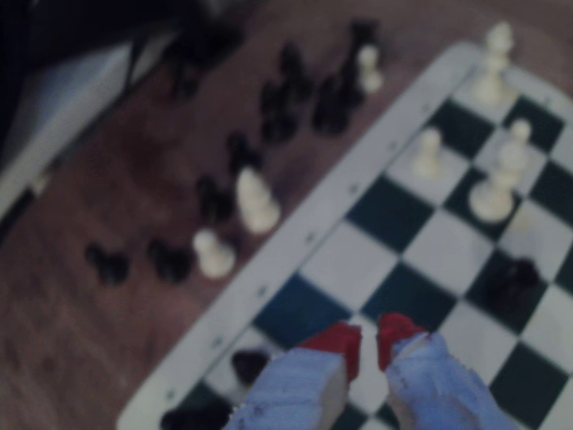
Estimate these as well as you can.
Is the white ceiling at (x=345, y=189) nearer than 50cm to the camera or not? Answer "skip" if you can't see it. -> skip
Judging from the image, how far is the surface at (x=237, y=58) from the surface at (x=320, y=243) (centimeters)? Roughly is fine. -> 15cm
